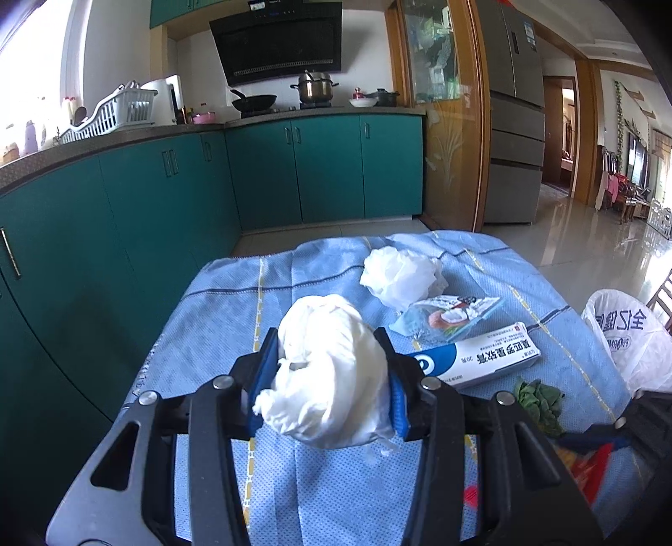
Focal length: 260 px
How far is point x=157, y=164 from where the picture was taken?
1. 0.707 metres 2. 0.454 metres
1.

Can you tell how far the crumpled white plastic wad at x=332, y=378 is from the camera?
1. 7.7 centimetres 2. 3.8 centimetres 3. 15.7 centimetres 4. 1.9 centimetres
1.

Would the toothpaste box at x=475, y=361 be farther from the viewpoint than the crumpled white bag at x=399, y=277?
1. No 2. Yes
1.

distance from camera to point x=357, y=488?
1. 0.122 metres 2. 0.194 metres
1.

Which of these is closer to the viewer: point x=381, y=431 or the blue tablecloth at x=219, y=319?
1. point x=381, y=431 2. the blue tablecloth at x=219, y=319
1.

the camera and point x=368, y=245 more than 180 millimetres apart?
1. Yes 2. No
1.

